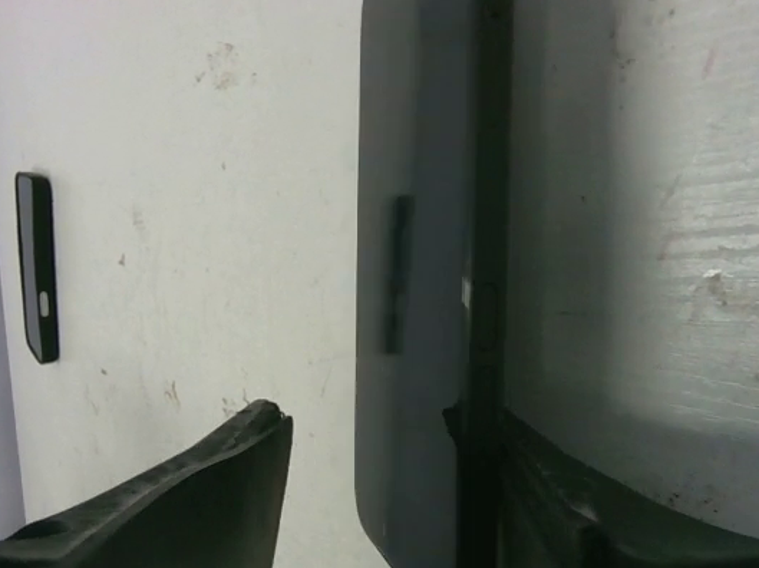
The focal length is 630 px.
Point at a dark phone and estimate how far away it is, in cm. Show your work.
Location: (33, 190)
Endpoints: (32, 173), (42, 364)
Size in pixels = √((42 - 32)² + (364 - 173)²) = 191 px
Actual size ≈ 15.1 cm
Distance from the camera = focal length × actual size / size in pixels = 630 × 15.1 / 191 = 49.8 cm
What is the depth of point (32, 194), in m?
0.471
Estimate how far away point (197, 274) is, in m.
0.280
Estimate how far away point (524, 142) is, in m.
0.137
